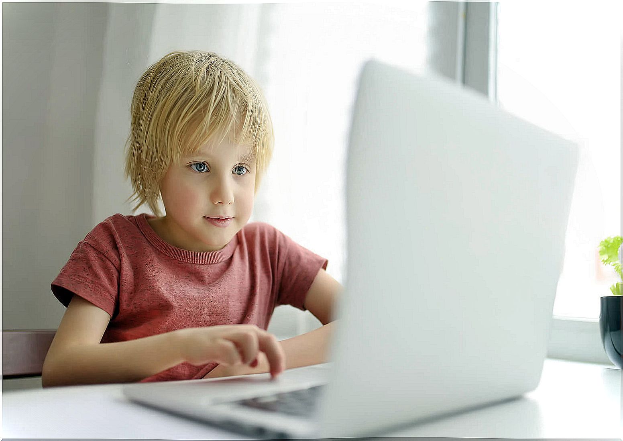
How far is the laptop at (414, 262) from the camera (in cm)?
35.3
